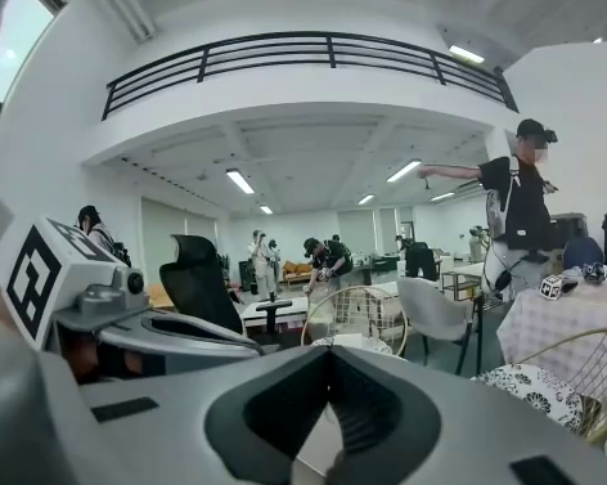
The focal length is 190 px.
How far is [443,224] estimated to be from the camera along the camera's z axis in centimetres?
489.1

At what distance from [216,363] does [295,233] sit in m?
5.31

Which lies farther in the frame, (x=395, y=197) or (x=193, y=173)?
(x=395, y=197)

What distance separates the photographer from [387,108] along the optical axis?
1700 mm

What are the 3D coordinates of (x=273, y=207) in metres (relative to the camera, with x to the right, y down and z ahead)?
(-0.840, -0.957, 5.382)

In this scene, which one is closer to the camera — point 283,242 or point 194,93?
point 194,93

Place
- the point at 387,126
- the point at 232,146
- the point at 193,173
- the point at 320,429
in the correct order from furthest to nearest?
the point at 193,173 > the point at 232,146 > the point at 387,126 > the point at 320,429

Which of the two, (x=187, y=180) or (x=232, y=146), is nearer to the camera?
(x=232, y=146)

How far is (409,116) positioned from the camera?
5.863 ft

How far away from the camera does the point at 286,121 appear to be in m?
2.31

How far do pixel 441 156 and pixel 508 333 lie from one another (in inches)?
156.69

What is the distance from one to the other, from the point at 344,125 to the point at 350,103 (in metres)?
0.83

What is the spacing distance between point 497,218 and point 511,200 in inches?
6.09

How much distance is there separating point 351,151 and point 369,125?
0.79 m

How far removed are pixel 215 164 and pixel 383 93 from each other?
9.272 feet

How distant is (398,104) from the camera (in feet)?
5.36

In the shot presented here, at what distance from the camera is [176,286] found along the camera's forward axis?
81.5 centimetres

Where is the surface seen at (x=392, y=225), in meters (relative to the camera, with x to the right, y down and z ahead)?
(2.444, -0.484, 4.980)

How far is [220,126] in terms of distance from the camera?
221.0cm

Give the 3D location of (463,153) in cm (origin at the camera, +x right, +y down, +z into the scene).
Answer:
(296.8, -176.4, 278.8)

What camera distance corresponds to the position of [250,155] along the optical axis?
2986 millimetres

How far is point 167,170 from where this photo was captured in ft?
10.18

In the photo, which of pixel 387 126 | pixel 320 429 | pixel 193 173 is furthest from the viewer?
pixel 193 173
